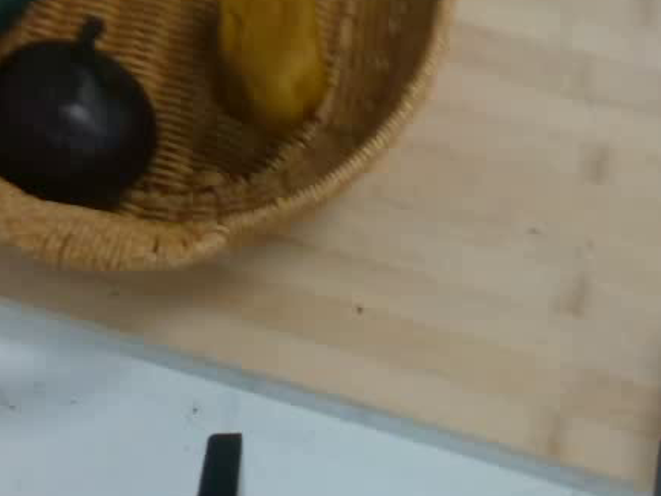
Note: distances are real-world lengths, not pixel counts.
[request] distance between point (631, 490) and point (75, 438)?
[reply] About 26.3 centimeters.
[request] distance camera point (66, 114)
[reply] About 40.5 centimeters.
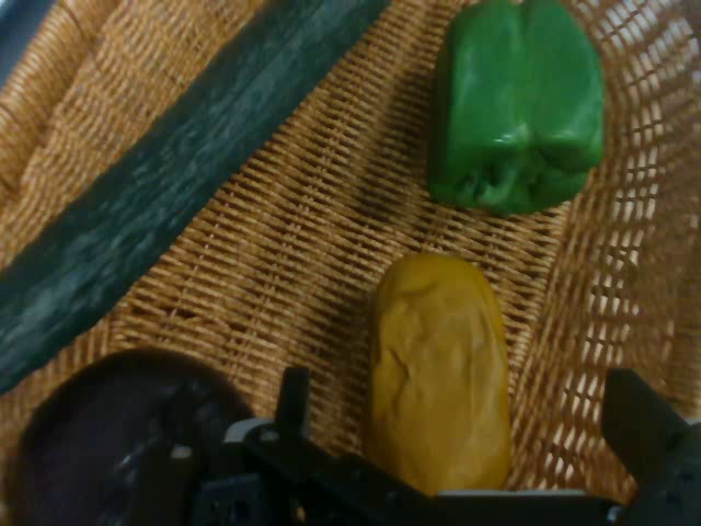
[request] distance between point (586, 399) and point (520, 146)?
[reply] About 10.2 centimeters.
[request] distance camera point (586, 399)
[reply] About 26.2 centimeters.
